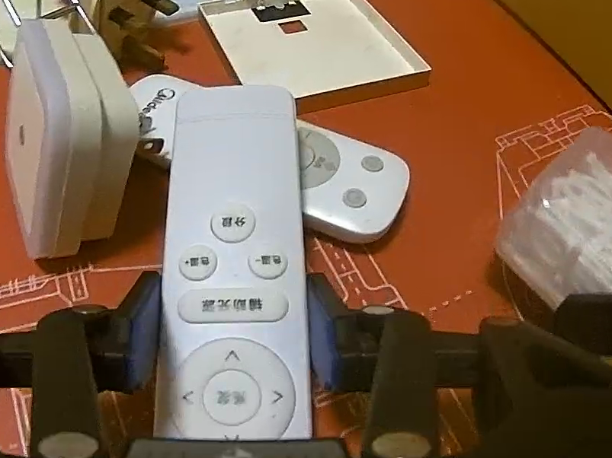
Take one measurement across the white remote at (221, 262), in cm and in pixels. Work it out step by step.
True size: about 3.7 cm
Opposite edges: (163, 262), (303, 262)
Size in pixels = 303 - 163 = 140 px
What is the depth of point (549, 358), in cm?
7.8
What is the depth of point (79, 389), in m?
0.072
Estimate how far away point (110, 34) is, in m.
0.247
